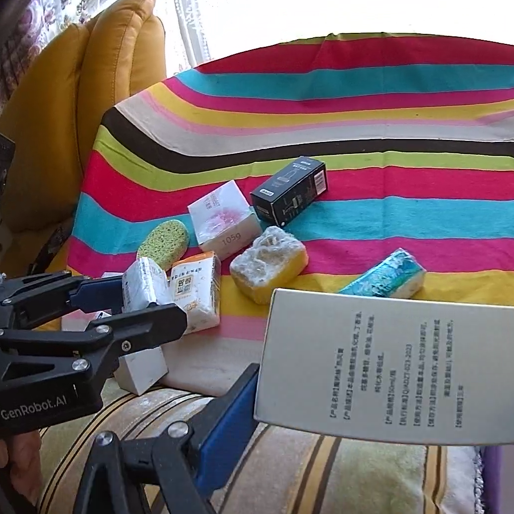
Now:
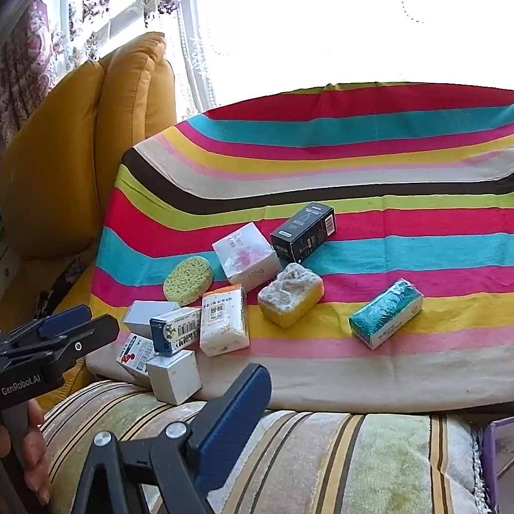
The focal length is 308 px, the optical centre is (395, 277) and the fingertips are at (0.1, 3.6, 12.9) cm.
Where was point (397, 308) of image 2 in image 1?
[392, 286]
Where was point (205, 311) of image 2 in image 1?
[173, 284]
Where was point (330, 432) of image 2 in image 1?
[302, 450]
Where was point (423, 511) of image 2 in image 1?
out of view
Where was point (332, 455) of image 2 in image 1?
[302, 484]
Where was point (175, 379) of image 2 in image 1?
[134, 363]
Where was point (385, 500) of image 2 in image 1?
out of view
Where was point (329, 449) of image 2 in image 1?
[300, 474]
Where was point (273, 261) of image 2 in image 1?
[251, 224]
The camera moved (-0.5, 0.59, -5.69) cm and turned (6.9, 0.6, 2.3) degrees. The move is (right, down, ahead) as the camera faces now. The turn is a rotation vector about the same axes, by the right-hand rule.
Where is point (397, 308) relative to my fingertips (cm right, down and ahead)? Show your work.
In image 1: (392, 286)
Lens distortion: small
Without the rotation = (392, 286) rotated by (-6.9, -0.6, -2.3) degrees = (390, 324)
Disparity in y = 324 − 308 = 16 px
Pixels from centre = 324 − 277 = 47 px
Depth = (focal length × move down − pixels from centre × move ahead) / disparity = (308 × 0.59 − 47 × (-5.69)) / 16 = (181.72 − (-267.43)) / 16 = 449.15 / 16 = 28.1 cm
Right of the camera = (x − centre x) × depth / focal length = (397 − 395) × 28.1 / 308 = 0.2 cm
Down from the camera = (y − centre y) × depth / focal length = (308 − 277) × 28.1 / 308 = 2.8 cm
Offset = (right, down, depth) − fingertips = (0.2, 2.8, 28.1) − (0.1, 3.6, 12.9) = (0.1, -0.8, 15.2) cm
Between the fingers? no
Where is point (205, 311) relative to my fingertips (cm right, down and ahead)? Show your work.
In image 1: (173, 284)
Lens distortion: too large to triangulate
Depth ≈ 28.2 cm
Right of the camera ≈ -20.3 cm
Down from the camera ≈ 3.6 cm
Offset = (right, down, depth) − fingertips = (-20.3, 3.6, 28.2) − (0.1, 3.6, 12.9) = (-20.4, 0.0, 15.3) cm
Between the fingers? no
